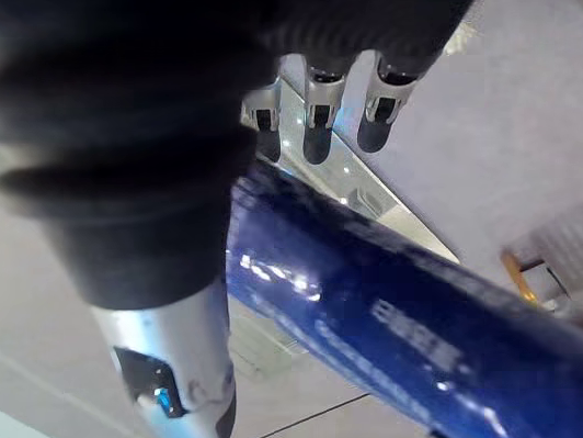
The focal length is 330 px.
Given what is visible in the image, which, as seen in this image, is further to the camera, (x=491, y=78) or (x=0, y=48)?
(x=491, y=78)

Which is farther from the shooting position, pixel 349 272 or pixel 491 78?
pixel 491 78

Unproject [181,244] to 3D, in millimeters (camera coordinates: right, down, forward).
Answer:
(-20, 5, 59)

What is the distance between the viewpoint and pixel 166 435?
0.073 m

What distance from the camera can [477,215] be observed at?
596 mm

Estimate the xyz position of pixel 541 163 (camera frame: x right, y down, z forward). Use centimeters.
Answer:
(38.2, -8.4, 54.4)

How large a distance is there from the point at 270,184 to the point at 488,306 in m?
0.065

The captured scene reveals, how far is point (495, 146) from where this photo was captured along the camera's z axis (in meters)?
0.539

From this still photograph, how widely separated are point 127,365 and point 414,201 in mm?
586

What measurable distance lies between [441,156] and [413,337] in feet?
1.741

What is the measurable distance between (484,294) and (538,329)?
0.012 metres

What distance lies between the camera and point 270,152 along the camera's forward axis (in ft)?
0.499

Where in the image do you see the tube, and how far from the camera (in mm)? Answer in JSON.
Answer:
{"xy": [393, 329], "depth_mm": 82}

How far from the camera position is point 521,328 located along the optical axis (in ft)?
0.244

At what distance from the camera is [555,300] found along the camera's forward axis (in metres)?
0.642

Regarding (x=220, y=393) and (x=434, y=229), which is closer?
(x=220, y=393)

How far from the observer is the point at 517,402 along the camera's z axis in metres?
0.066

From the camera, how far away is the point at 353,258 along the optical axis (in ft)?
0.294
